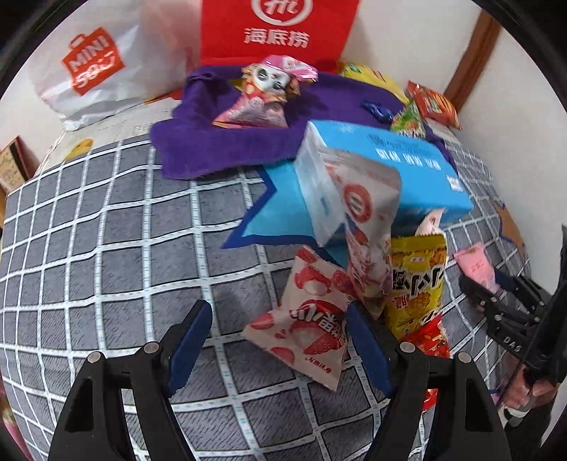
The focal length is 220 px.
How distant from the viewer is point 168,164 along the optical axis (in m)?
0.16

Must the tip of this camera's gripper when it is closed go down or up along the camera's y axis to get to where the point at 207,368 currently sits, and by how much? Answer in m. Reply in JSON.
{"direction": "down", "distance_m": 0.037}

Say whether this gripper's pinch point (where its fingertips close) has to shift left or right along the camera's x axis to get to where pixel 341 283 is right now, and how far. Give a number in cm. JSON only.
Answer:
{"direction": "right", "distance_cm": 3.7}

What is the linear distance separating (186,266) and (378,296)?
11.9 centimetres

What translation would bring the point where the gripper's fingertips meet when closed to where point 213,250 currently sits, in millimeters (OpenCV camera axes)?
(-45, -32, 14)

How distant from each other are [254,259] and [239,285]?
2.0 cm

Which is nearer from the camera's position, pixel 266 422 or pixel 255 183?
pixel 266 422

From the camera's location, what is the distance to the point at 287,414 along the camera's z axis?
101 mm

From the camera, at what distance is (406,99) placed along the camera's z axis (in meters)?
0.33

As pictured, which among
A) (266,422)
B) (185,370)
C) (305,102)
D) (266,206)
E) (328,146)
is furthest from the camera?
(305,102)

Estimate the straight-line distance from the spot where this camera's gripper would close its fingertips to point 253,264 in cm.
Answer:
3.2

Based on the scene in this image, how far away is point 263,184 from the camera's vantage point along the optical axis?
0.17 meters

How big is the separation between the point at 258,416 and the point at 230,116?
9.76 inches

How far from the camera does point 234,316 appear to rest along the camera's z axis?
12.7 cm

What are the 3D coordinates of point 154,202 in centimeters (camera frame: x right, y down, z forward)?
(-10.2, -3.6, 15.4)

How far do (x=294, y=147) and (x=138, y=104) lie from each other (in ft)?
0.88

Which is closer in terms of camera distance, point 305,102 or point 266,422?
point 266,422

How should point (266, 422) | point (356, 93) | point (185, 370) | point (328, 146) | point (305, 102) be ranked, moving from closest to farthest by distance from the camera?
1. point (185, 370)
2. point (266, 422)
3. point (328, 146)
4. point (305, 102)
5. point (356, 93)

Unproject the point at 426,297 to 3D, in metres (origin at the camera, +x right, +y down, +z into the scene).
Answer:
(0.090, 0.031, 0.108)

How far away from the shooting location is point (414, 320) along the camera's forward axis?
118 mm

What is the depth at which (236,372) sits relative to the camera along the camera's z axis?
0.365 ft

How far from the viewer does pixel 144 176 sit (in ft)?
0.53

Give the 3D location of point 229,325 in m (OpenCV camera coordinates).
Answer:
(-0.031, 0.048, 0.124)

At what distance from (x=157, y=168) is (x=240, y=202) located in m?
0.09

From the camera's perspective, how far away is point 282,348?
0.11m

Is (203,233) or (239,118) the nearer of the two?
(203,233)

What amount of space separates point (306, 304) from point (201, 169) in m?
0.12
